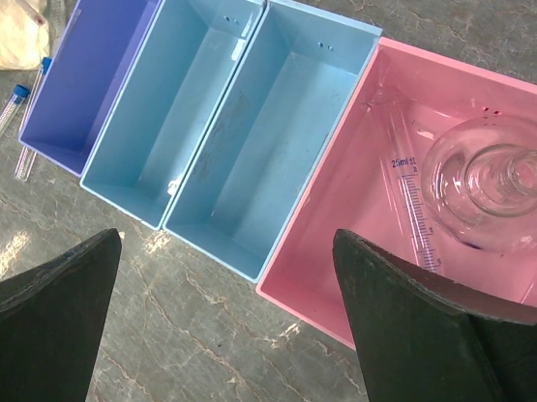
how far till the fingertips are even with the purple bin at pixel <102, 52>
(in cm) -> 22.7 centimeters
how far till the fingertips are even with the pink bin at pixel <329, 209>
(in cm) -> 9.2 centimeters
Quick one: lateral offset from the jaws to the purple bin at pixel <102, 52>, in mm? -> Left: 110 millimeters
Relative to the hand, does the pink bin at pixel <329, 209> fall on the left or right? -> Right
